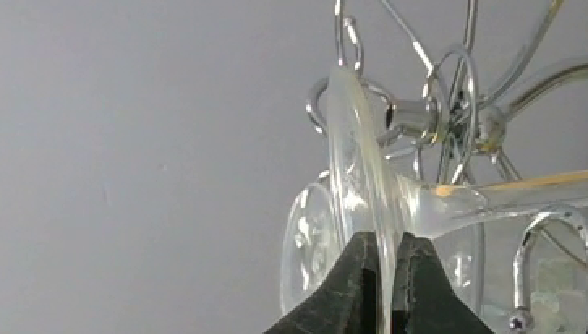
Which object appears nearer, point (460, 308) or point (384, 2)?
point (460, 308)

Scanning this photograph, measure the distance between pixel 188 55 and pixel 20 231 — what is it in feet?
0.652

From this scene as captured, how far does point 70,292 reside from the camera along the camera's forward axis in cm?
64.2

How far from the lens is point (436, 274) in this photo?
10.9cm

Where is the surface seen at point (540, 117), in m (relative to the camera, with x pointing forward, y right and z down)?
(0.665, 0.243, -0.049)

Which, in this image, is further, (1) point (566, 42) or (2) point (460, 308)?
(1) point (566, 42)

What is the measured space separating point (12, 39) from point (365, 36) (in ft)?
0.935

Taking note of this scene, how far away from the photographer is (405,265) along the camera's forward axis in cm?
11.3

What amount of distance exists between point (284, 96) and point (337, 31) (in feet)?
0.243

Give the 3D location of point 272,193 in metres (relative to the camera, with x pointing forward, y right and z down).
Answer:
(0.648, -0.016, 0.024)

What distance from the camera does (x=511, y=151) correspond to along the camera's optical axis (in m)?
0.668

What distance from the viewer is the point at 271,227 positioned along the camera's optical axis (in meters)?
0.653

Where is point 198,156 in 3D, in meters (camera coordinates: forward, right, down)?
(0.634, -0.079, -0.009)

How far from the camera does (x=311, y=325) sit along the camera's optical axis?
92 mm

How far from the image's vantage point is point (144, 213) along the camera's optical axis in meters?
0.637

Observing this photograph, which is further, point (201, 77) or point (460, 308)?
point (201, 77)

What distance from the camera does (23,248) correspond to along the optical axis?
630mm

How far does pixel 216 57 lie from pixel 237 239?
6.36 inches

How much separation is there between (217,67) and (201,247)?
15.9cm

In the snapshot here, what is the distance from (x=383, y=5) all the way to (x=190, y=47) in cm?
17.1

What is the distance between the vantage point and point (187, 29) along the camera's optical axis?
24.18 inches
